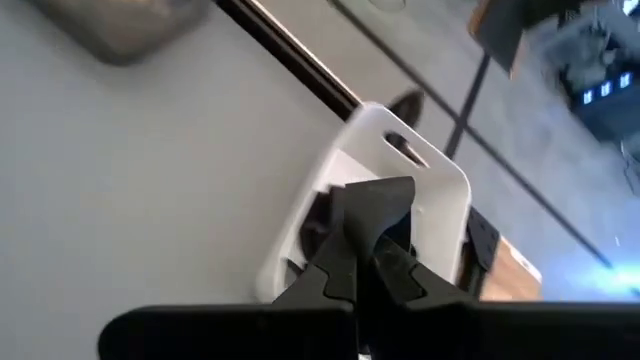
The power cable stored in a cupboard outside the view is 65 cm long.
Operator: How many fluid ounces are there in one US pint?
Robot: 16 US fluid ounces
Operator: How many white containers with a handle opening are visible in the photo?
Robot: There is one white container with a handle opening.
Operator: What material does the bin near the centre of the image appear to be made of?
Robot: Smooth, rigid plastic
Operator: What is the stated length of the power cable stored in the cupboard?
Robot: The power cable is stated to be 65 cm long.
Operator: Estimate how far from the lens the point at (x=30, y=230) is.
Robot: About 212 mm.
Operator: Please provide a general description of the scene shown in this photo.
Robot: The photo shows a tilted, somewhat blurred view across a pale grey surface, with black gripper parts in the foreground. A white container holding dark items stands at the edge of the surface. Beyond it lies a greyish floor crossed by dark lines, with equipment and bright blue lights towards the right.
